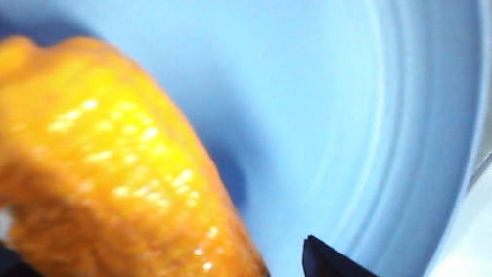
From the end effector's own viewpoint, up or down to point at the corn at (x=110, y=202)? up
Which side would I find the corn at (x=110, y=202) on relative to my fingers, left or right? left
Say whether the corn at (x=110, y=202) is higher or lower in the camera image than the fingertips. higher
